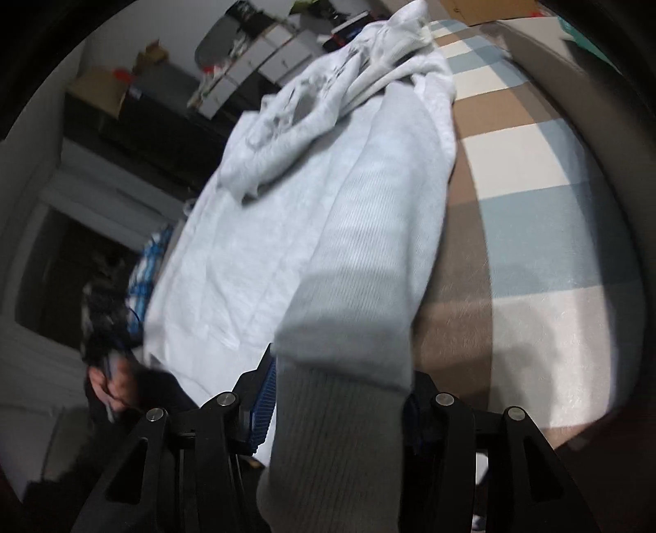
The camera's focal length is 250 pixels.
Which is further off, the spot at pixel <357, 483> or the spot at pixel <257, 144>?
spot at pixel <257, 144>
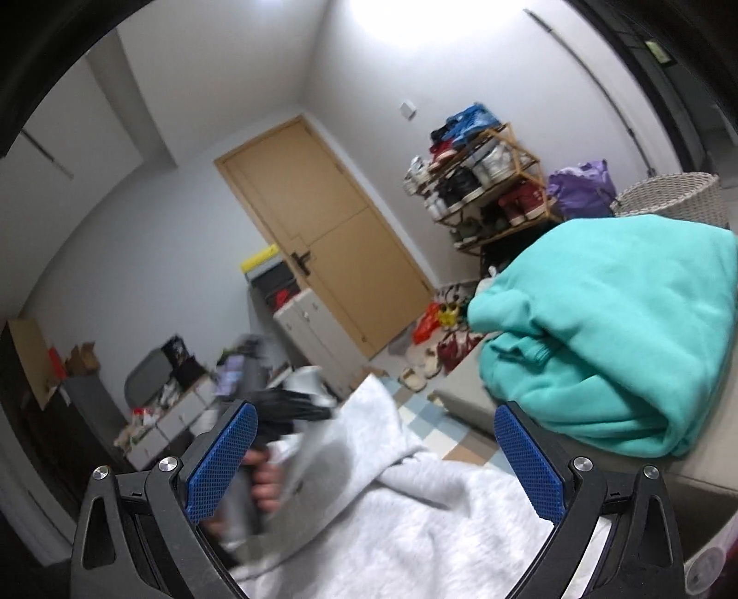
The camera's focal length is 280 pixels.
Which is further off, the spot at pixel <373, 483> or the spot at pixel <288, 232>?
spot at pixel <288, 232>
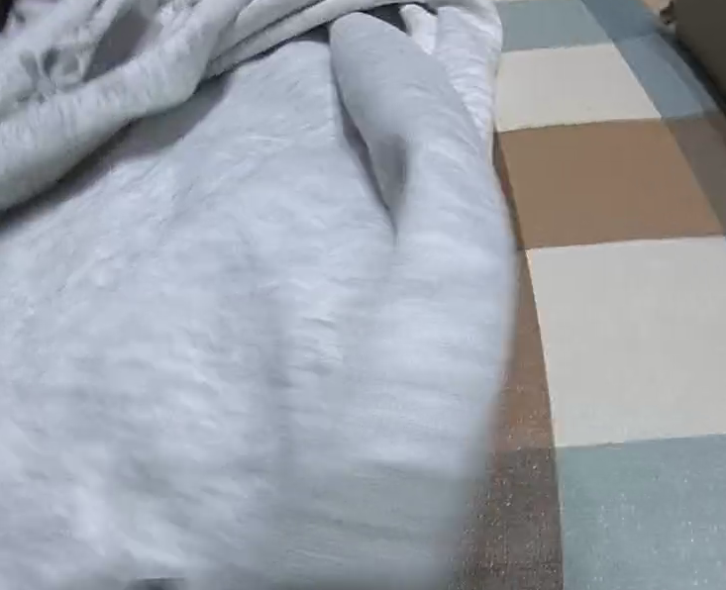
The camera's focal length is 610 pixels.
Which is further off, the spot at pixel <518, 8> or the spot at pixel <623, 550>?
spot at pixel <518, 8>
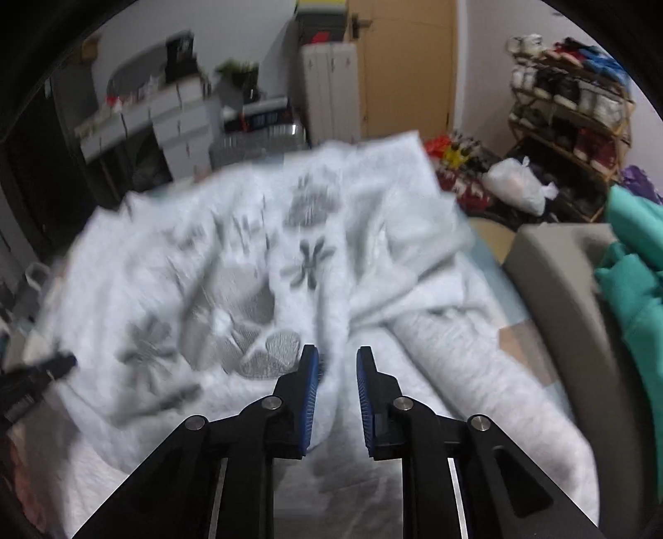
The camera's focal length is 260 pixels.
Which is further off, the spot at pixel <256, 108> or the spot at pixel <460, 348>?
spot at pixel <256, 108>
